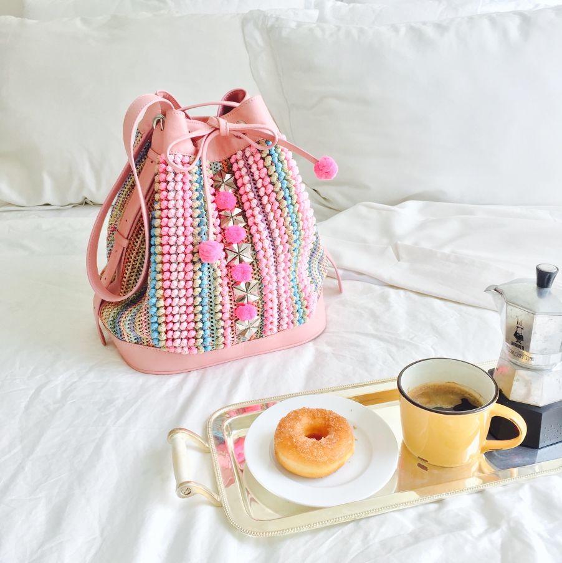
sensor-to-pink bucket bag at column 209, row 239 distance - 100.9 cm
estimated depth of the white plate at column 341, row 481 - 86.5 cm
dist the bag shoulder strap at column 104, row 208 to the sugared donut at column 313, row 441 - 40.5 cm
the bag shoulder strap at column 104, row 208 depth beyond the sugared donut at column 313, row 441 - 21.0 cm
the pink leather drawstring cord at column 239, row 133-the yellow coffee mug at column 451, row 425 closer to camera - the yellow coffee mug
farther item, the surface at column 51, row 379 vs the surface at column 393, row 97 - the surface at column 393, row 97
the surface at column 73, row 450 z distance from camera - 93.2 cm
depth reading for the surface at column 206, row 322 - 103.9 cm
